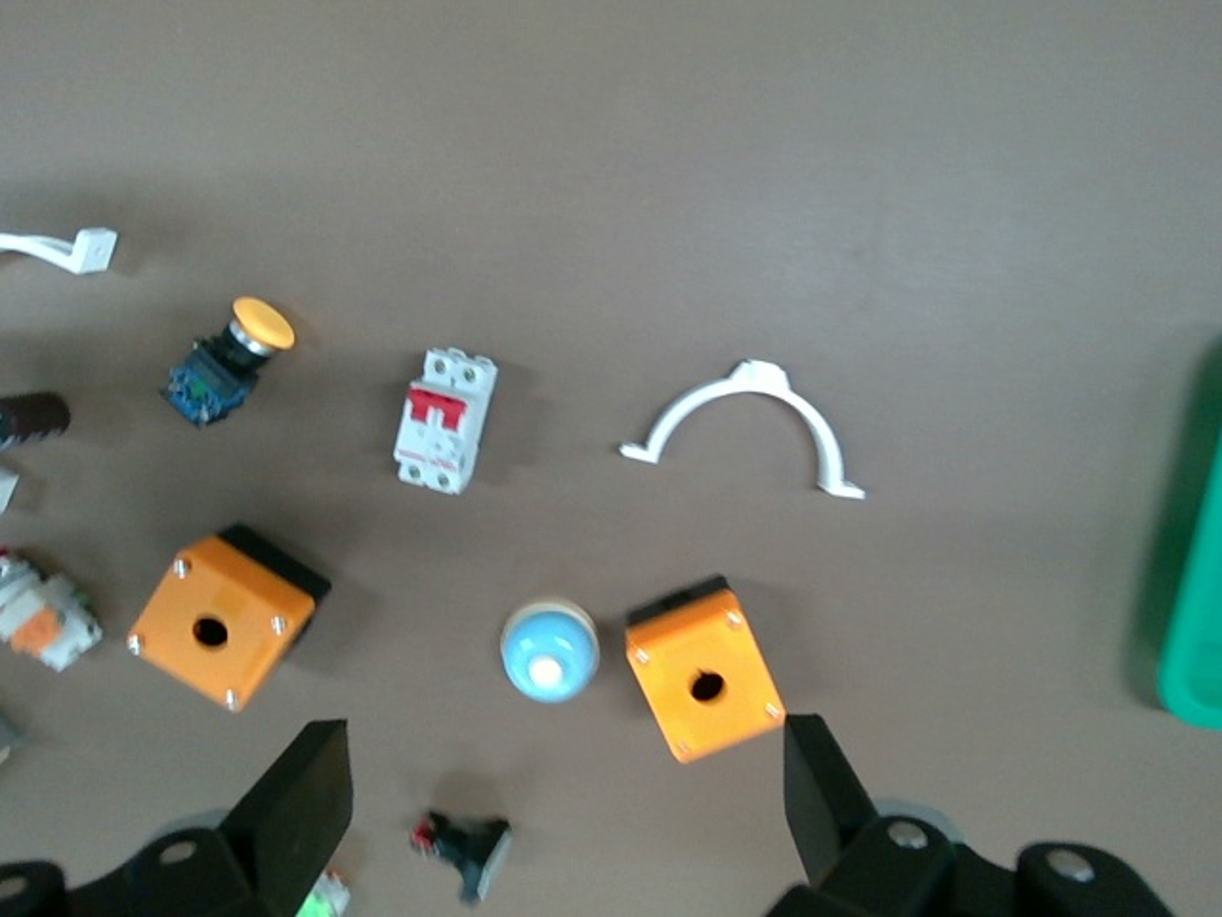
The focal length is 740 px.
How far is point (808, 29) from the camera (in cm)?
42.6
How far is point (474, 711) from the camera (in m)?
0.513
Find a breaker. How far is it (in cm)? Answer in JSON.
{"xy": [447, 400], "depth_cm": 40.3}
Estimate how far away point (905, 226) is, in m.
0.447
